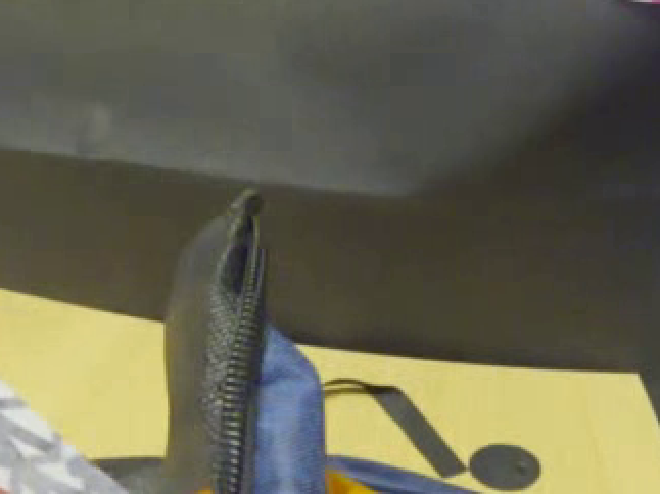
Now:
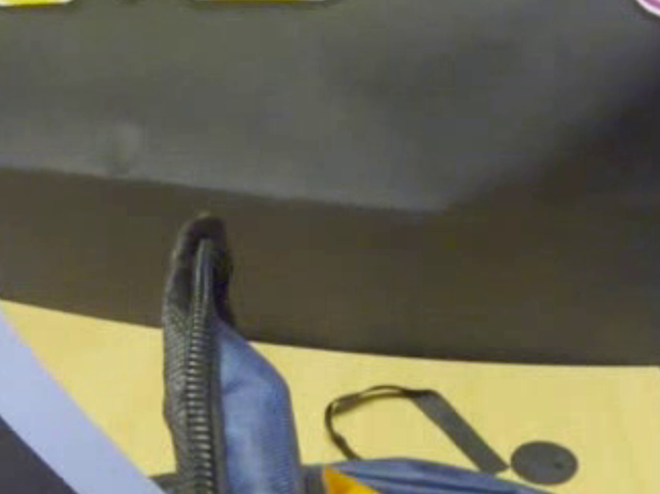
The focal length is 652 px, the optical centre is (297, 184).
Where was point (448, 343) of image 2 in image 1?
[411, 339]
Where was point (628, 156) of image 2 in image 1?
[598, 146]
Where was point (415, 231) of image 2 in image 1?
[378, 219]
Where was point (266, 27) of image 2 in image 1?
[236, 10]
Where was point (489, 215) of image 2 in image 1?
[453, 204]
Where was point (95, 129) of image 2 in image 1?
[67, 111]
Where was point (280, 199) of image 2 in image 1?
[243, 183]
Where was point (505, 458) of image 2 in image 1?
[464, 460]
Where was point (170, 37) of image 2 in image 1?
[142, 19]
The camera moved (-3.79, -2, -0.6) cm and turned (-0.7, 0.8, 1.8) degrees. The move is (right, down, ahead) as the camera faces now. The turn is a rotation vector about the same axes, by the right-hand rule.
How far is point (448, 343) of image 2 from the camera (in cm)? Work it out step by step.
Match in image 1: (411, 339)
Lens distortion: too large to triangulate
Depth ≈ 57.4 cm
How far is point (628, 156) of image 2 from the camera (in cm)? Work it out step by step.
Match in image 1: (598, 146)
Lens distortion: too large to triangulate
Depth ≈ 44.8 cm
